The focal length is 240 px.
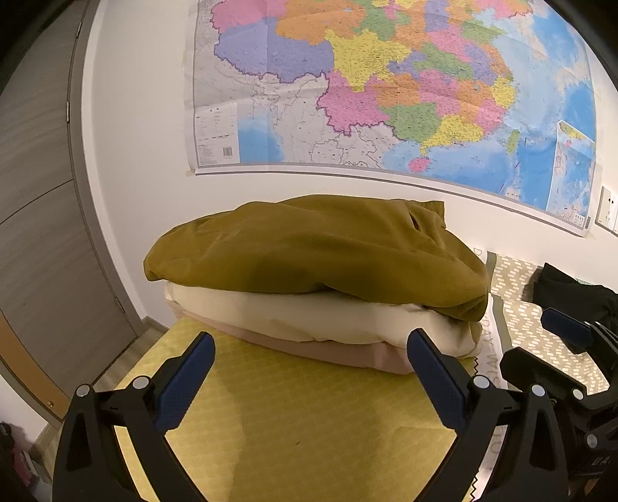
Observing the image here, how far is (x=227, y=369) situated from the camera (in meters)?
0.239

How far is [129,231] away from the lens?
2.309 ft

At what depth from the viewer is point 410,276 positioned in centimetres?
20.3

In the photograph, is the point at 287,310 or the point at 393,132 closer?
the point at 287,310

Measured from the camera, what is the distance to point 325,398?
211 millimetres

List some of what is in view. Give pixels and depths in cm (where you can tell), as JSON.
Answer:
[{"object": "dark garment", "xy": [572, 290]}, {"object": "yellow patterned cloth", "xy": [309, 417], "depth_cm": 19.3}, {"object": "grey door", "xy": [35, 193]}, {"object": "large coloured map", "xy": [386, 89], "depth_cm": 29.1}]

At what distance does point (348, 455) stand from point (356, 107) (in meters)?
0.466

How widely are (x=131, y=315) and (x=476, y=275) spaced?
4.719 feet

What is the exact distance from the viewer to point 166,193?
1.807 feet

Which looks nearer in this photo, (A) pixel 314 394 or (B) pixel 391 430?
(B) pixel 391 430

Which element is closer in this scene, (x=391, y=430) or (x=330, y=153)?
(x=391, y=430)

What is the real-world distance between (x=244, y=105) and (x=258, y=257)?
34.2 cm

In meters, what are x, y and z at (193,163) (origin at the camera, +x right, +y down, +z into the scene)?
(-0.267, -0.251, 0.477)

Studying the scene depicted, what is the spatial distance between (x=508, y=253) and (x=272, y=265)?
0.461 metres

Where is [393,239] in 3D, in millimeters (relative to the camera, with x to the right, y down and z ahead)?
(86, -30, 227)

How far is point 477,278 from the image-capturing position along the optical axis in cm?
21.4

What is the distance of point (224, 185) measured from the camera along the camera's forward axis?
1.600 feet

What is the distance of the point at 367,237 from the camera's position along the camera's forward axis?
236 mm
